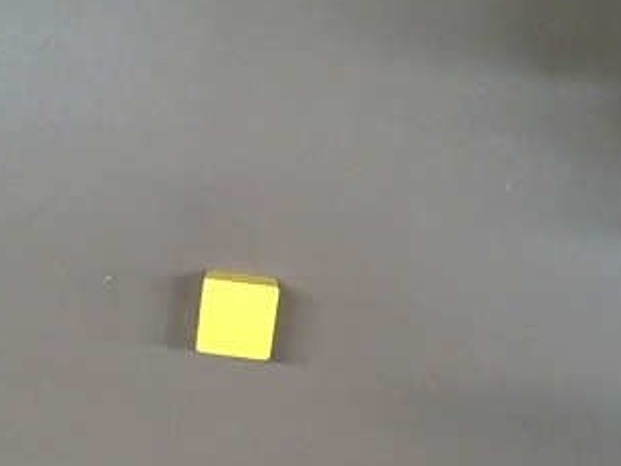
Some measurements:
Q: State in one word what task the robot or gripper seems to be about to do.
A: Picking
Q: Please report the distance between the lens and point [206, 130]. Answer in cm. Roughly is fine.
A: 55 cm
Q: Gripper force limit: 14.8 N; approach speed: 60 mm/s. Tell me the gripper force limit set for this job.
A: The gripper force limit is 14.8 N.
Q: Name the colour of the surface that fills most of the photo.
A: Dull grey
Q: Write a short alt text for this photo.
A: Yellow cube on a plain grey surface
